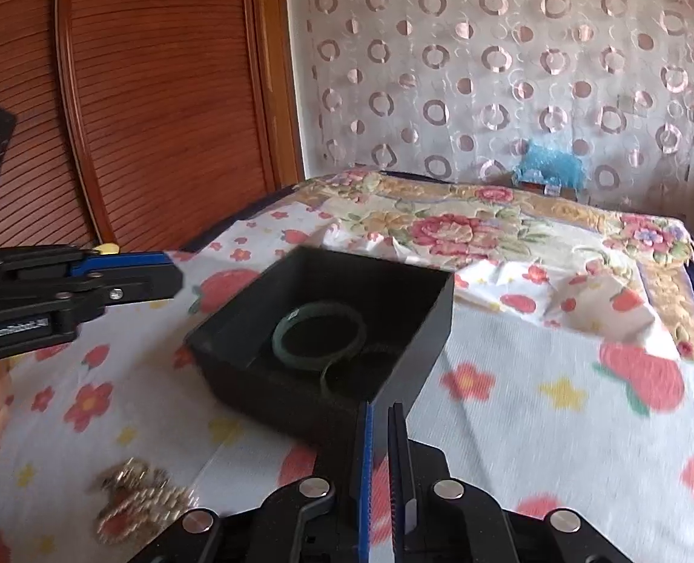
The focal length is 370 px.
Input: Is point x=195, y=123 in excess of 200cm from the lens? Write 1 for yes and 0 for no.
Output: 0
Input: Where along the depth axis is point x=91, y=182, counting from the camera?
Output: 76.4cm
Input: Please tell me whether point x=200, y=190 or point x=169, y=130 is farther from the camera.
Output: point x=200, y=190
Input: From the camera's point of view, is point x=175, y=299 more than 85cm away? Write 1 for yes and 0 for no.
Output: 0
